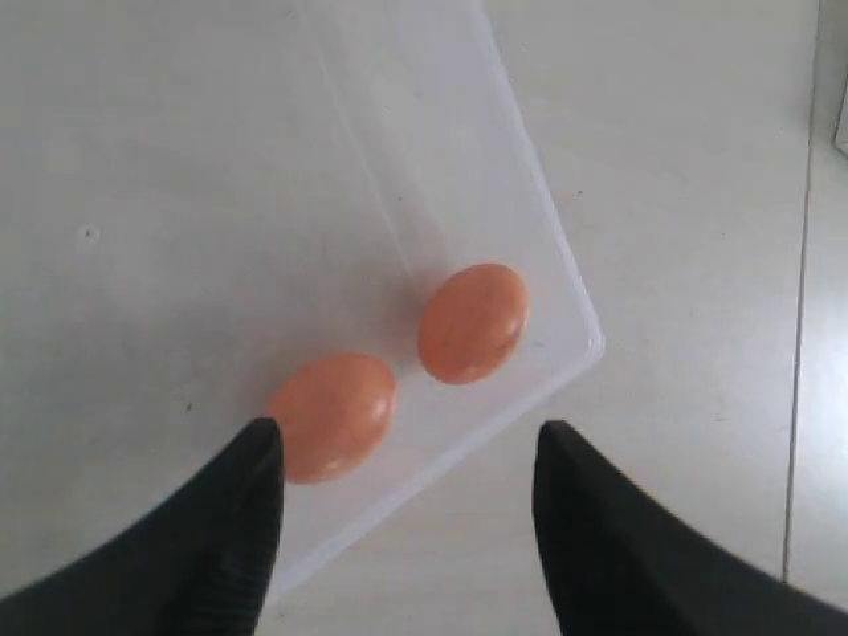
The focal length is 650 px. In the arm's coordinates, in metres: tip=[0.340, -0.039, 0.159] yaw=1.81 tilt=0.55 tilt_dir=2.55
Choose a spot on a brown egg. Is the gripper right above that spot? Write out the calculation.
Brown egg: at (331, 410)
Going straight down, the gripper lands at: (244, 366)
Offset right in the picture ≈ 0.024 m
Offset up in the picture ≈ -0.013 m
Picture right, in the arm's axes = (cos(yaw), sin(yaw)) = (cos(1.81), sin(1.81)) = (-0.237, 0.972)
Picture up, in the arm's axes = (-sin(yaw), cos(yaw)) = (-0.972, -0.237)
Move = offset right × picture right + offset up × picture up = 0.024 × (-0.237, 0.972) + (-0.013) × (-0.972, -0.237) = (0.007, 0.026) m
Goal = tip + move = (0.340, -0.039) + (0.007, 0.026) = (0.347, -0.013) m
Distance to move = √(0.007² + 0.026²) = 0.027 m
Lined up (within 0.02 m)? 0.027 ≥ 0.02, so no
